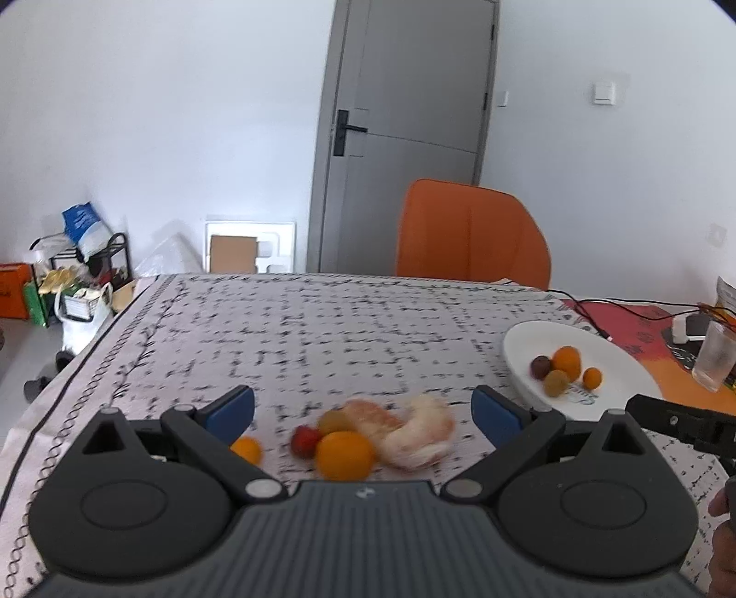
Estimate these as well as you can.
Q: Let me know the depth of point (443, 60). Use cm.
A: 139.1 centimeters
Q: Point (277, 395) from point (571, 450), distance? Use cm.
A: 23.5 centimeters
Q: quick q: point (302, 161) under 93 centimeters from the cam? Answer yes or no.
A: no
